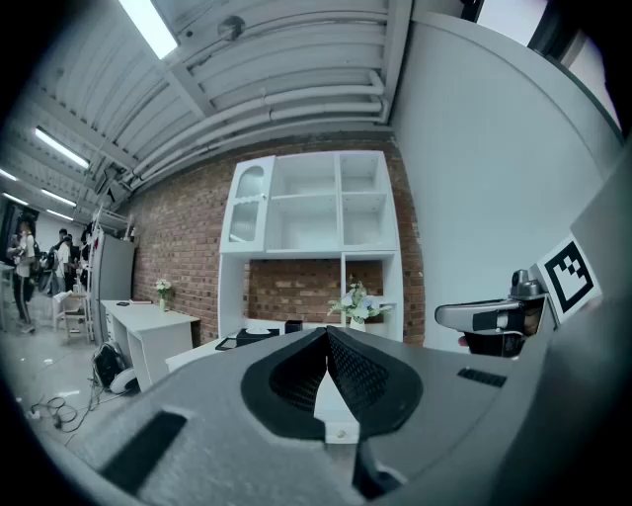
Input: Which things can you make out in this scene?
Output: There is a white cabinet, a brick wall, a white desk, flowers, a backpack, cables on the floor, ceiling lights, pipes and some people in the background.
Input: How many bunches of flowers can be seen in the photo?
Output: Two bunches
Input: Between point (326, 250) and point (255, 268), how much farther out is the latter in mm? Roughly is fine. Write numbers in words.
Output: Three hundred forty-eight millimetres.
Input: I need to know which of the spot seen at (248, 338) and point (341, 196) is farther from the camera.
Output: Point (341, 196).
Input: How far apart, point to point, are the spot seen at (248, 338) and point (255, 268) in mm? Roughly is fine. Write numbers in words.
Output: Five hundred eighty-six millimetres.
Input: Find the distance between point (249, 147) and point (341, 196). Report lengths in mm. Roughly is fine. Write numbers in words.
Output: One thousand three hundred fourteen millimetres.
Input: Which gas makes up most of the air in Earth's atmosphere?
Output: Nitrogen makes up most of Earth's atmosphere.
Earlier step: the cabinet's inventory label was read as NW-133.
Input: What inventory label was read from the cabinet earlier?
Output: The label read was NW-133.
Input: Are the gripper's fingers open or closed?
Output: The gripper looks closed, with its finger tips meeting.
